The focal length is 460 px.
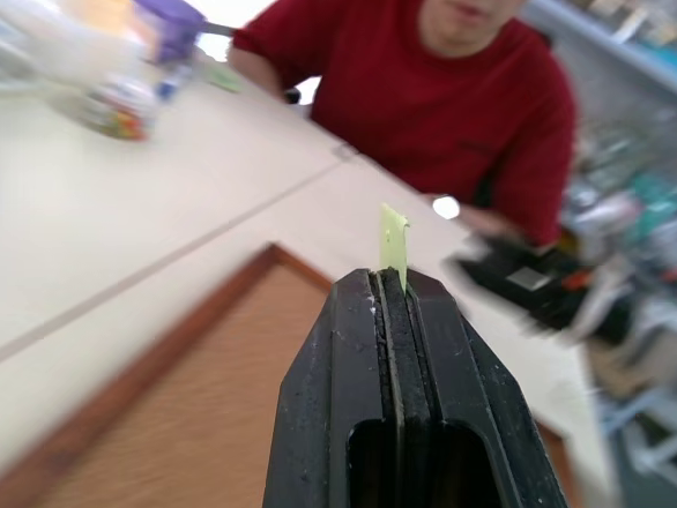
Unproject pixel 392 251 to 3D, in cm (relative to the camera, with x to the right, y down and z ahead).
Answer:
(1.1, -0.1, 9.7)

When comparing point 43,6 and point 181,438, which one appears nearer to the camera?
point 181,438

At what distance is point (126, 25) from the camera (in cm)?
45.8

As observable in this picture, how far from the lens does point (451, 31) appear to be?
66.7 centimetres

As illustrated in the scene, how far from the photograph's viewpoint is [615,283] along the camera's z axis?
33.0 cm

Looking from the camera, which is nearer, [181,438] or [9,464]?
[9,464]

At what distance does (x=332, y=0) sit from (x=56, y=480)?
776 mm

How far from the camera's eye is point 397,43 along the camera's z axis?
73.0 centimetres

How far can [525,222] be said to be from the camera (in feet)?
2.626

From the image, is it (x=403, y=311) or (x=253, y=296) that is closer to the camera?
(x=403, y=311)

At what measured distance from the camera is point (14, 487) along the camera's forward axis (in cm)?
16.8

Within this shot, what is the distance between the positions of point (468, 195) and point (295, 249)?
49.9 centimetres

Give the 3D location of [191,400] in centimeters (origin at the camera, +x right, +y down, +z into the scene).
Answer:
(-7.6, 7.5, 23.5)

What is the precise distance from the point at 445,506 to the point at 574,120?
2.718ft

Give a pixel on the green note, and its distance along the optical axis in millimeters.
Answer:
[394,237], 97 millimeters

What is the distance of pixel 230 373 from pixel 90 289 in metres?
0.101

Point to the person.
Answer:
[444,97]

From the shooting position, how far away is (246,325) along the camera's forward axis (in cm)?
29.5

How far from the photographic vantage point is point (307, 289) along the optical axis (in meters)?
0.361
